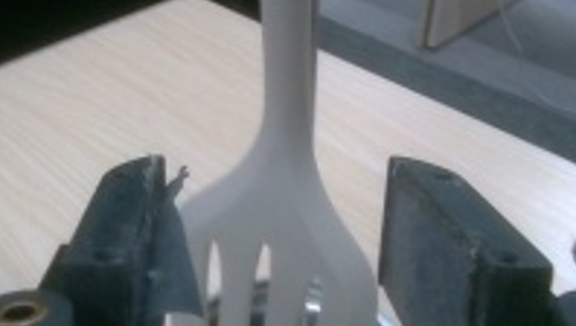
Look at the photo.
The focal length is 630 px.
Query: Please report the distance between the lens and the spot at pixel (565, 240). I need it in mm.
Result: 455
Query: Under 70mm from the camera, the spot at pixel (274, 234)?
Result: nope
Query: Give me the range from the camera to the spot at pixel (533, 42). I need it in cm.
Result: 203.8
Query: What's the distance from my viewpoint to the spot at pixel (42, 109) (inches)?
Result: 21.6
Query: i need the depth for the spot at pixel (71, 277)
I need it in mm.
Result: 71
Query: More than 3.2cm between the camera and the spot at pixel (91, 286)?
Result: yep
